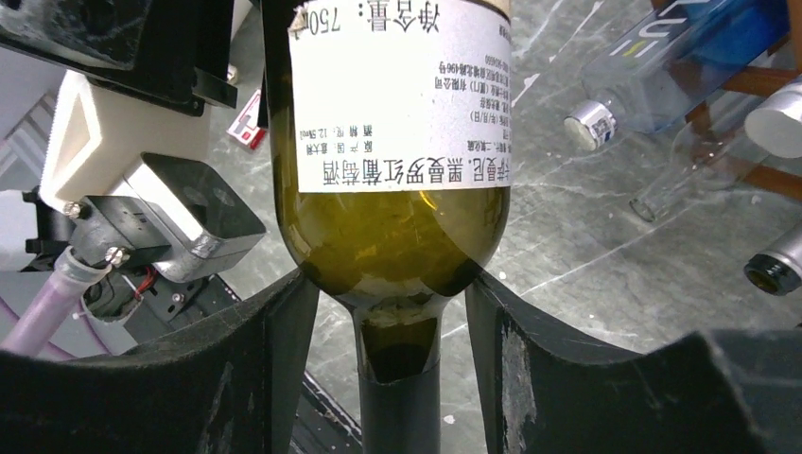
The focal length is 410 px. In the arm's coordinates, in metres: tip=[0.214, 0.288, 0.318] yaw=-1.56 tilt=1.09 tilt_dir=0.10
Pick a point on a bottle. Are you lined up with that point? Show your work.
Bottle: at (388, 70)
Where the gripper would land if lowered straight down: (392, 276)
Gap right in the picture: about 0.012 m
Gap up in the picture: about 0.043 m
Picture right, in the arm's axes = (cos(yaw), sin(yaw)) = (cos(-1.56), sin(-1.56)) = (0.011, -1.000)
Picture up, in the arm's axes = (-sin(yaw), cos(yaw)) = (1.000, 0.011)
Move = gap right * picture right + gap up * picture up = 0.012 * (0.011, -1.000) + 0.043 * (1.000, 0.011) = (0.043, -0.012) m
Goal = tip + move = (0.214, 0.288) + (0.043, -0.012) = (0.257, 0.276) m
Length of the move = sqrt(0.043^2 + (-0.012)^2) = 0.045 m
Lined up (within 0.02 m)? 0.045 >= 0.02, so no
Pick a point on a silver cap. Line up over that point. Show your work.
Silver cap: at (588, 123)
Where the gripper would land if lowered straight down: (392, 276)
Gap right in the picture: about 0.114 m
Gap up in the picture: about 0.125 m
Picture right, in the arm's axes = (cos(yaw), sin(yaw)) = (cos(-1.56), sin(-1.56)) = (0.011, -1.000)
Picture up, in the arm's axes = (-sin(yaw), cos(yaw)) = (1.000, 0.011)
Move = gap right * picture right + gap up * picture up = 0.114 * (0.011, -1.000) + 0.125 * (1.000, 0.011) = (0.126, -0.113) m
Goal = tip + move = (0.214, 0.288) + (0.126, -0.113) = (0.340, 0.175) m
Length of the move = sqrt(0.126^2 + (-0.113)^2) = 0.169 m
Lined up before moving (within 0.02 m)? 0.169 >= 0.02, so no
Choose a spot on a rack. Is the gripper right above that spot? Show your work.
Rack: at (758, 80)
Where the gripper would land if lowered straight down: (392, 276)
Gap right in the picture: about 0.244 m
Gap up in the picture: about 0.158 m
Picture right, in the arm's axes = (cos(yaw), sin(yaw)) = (cos(-1.56), sin(-1.56)) = (0.011, -1.000)
Picture up, in the arm's axes = (-sin(yaw), cos(yaw)) = (1.000, 0.011)
Move = gap right * picture right + gap up * picture up = 0.244 * (0.011, -1.000) + 0.158 * (1.000, 0.011) = (0.161, -0.242) m
Goal = tip + move = (0.214, 0.288) + (0.161, -0.242) = (0.375, 0.046) m
Length of the move = sqrt(0.161^2 + (-0.242)^2) = 0.291 m
Lined up (within 0.02 m)? 0.291 >= 0.02, so no
